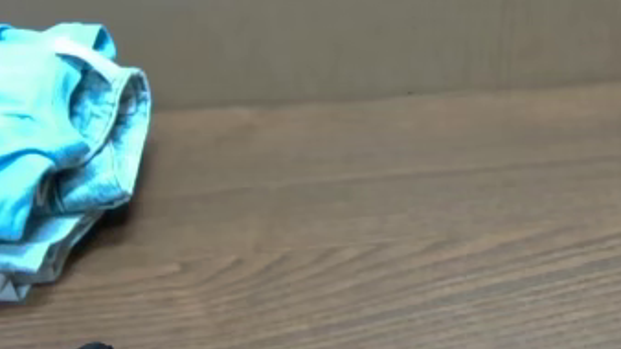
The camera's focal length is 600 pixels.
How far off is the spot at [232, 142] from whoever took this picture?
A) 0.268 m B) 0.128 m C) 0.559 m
C) 0.559 m
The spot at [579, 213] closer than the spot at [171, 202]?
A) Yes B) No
A) Yes
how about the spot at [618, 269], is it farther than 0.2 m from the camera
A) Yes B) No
A) Yes
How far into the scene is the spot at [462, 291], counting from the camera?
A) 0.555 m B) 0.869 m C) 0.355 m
C) 0.355 m
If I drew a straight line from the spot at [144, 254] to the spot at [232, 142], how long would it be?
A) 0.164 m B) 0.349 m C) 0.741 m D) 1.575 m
A) 0.164 m
